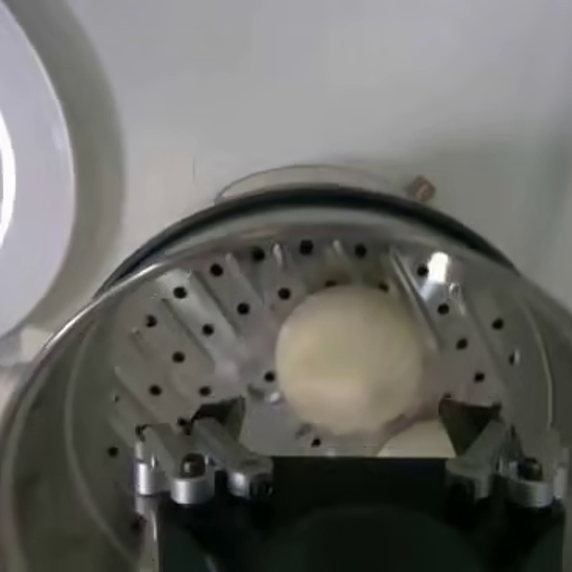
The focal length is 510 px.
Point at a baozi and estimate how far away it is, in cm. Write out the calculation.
Location: (348, 361)
Endpoints: (349, 285), (349, 434)
Size in pixels = 434 − 285 = 149 px
Physical size ≈ 7.6 cm
Depth = focal length × physical size / size in pixels = 510 × 7.6 / 149 = 26.0 cm
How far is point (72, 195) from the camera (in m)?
0.359
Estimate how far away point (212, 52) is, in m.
0.356
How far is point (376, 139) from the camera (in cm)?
38.5
